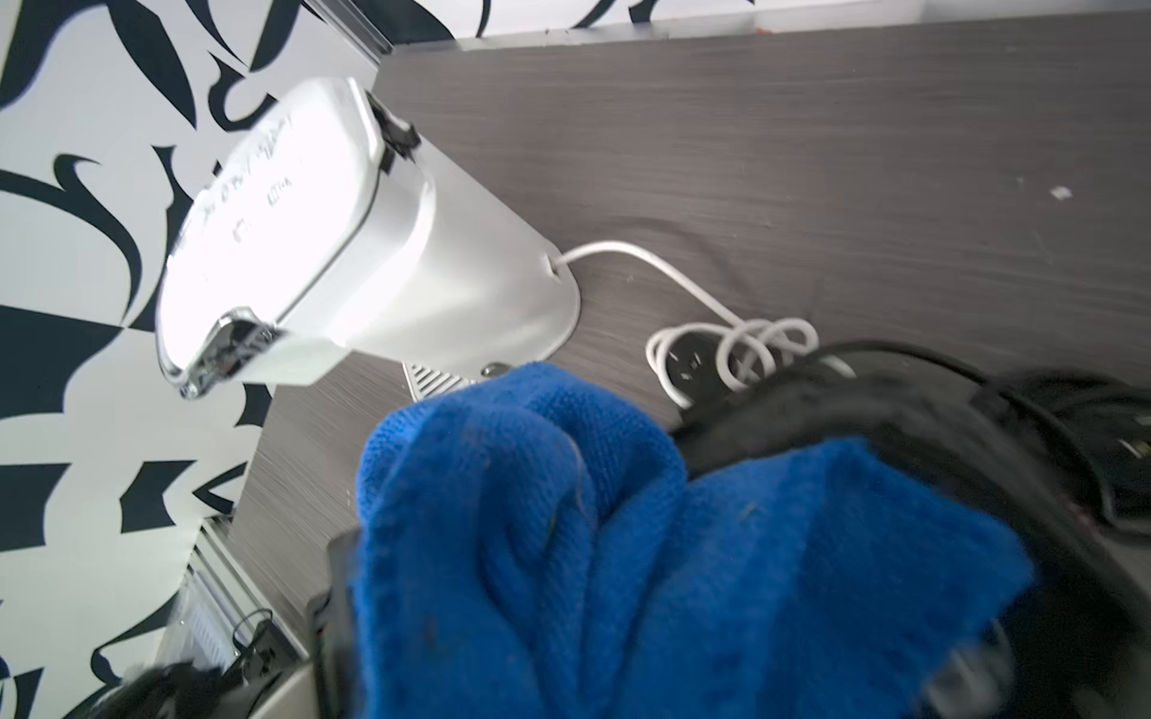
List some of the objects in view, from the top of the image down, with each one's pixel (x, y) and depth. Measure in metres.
- white coffee machine: [333, 229], 0.186 m
- white power cable: [792, 338], 0.286 m

